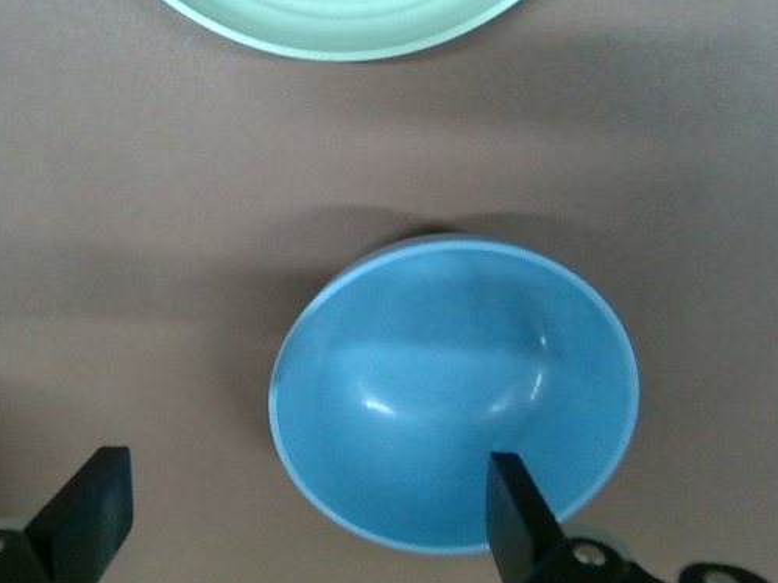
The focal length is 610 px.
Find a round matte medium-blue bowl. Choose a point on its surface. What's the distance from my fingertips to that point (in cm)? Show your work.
Where the fingertips would meet: pixel (310, 484), depth ≈ 16.4 cm
Round matte medium-blue bowl: pixel (452, 349), depth ≈ 27.0 cm
Forward = object depth - fingertip depth = 27.0 - 16.4 = 10.6 cm
Right of the fingertips ≈ 5.7 cm
Down from the fingertips ≈ -2.0 cm
Distance = sqrt(forward^2 + right^2 + down^2) = sqrt(10.6^2 + 5.7^2 + (-2.0)^2) = 12.2 cm
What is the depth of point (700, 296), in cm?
26.1
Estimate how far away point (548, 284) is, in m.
0.227
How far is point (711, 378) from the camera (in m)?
0.274
